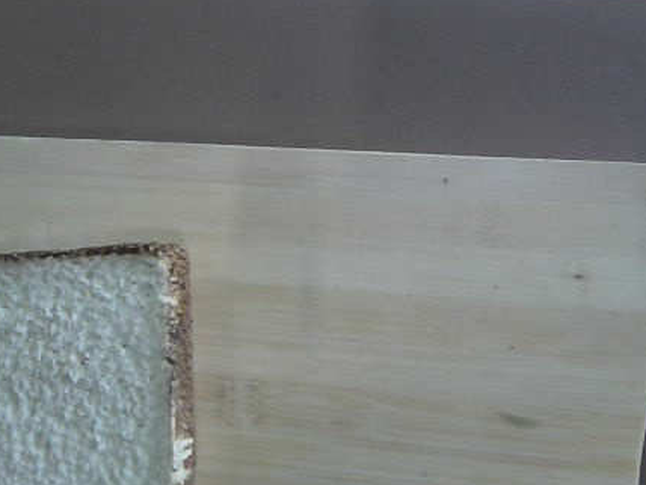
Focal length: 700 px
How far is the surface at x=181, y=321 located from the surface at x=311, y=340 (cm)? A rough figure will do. Looks like 5 centimeters.
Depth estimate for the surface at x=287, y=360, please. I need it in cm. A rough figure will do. Roughly 28 centimeters.
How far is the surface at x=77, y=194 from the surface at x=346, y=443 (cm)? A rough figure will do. They're about 15 centimeters apart.
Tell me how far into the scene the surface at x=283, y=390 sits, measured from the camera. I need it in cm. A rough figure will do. Looks like 28 centimeters.
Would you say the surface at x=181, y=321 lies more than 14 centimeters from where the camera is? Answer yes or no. yes
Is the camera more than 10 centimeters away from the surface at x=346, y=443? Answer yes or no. yes
